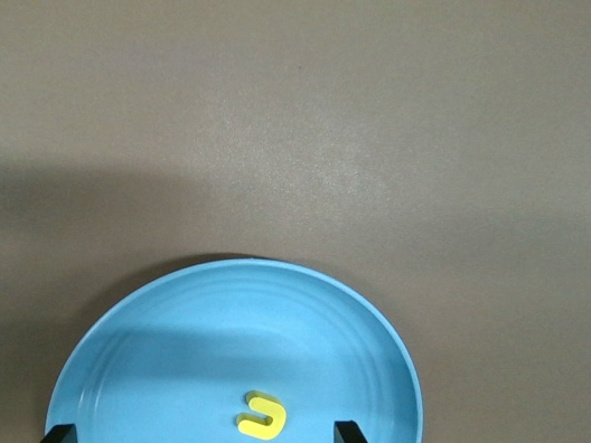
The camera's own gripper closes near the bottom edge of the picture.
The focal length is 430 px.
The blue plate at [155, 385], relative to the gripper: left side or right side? My answer: left.
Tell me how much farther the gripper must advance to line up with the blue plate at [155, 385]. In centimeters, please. Approx. 6.9 cm.
